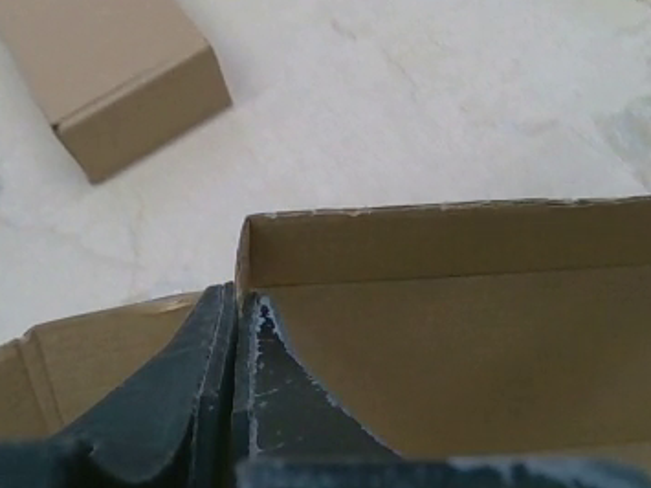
Operator: How far is pixel (32, 432) from where the picture was taken, in cm? Digits only.
Robot: 18
Operator: What's the camera depth reading for pixel (398, 197), in cm? Digits only.
Robot: 36
Operator: Pick the farther one: pixel (43, 375) or pixel (342, 63).
Robot: pixel (342, 63)
Operator: Is the distance from the camera to pixel (362, 13) greater than the distance to pixel (154, 421)? Write 1 for yes and 0 for no.
Robot: 1
Operator: I want to know how far pixel (334, 327) is from the camera. Answer in cm. Digits only.
Robot: 18
Operator: Q: distance between pixel (334, 327) and pixel (32, 432), in cm? Digits only.
Robot: 8
